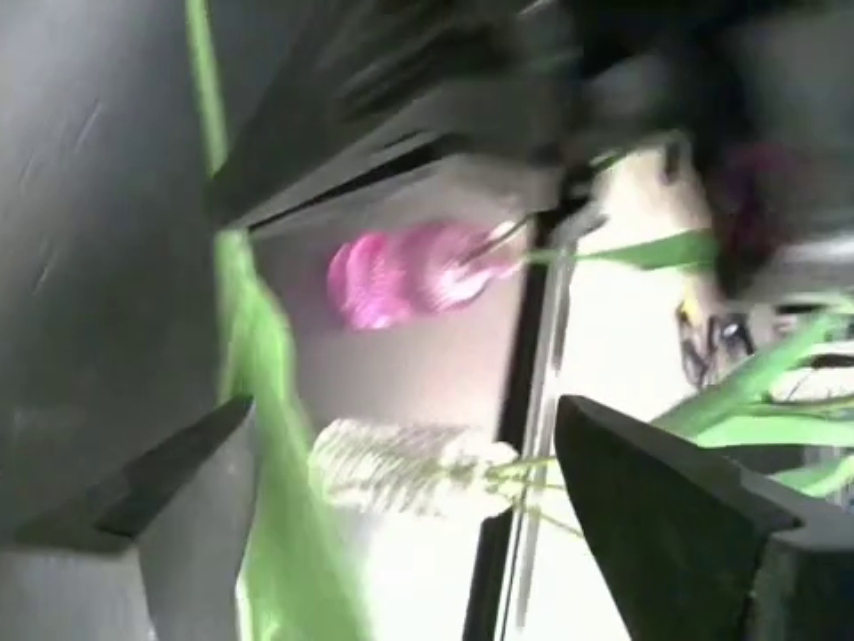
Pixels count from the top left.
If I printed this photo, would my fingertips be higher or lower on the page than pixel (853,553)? Higher.
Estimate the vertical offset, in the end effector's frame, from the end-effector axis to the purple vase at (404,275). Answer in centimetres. 4 cm down.
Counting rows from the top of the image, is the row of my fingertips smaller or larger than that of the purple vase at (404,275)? Larger.
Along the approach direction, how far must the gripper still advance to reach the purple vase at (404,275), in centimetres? ~25 cm.
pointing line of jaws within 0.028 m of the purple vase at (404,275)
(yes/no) No.
